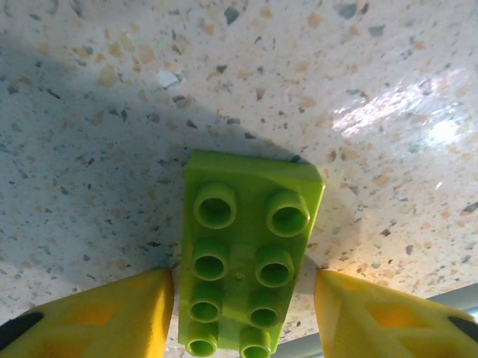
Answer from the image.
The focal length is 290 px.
For the fingertips to meet the lime green brick at (251,208), what sideways, vertical and forward/back shift is required in millimetres? Roughly is fine.
2 to the right, 36 up, 10 back
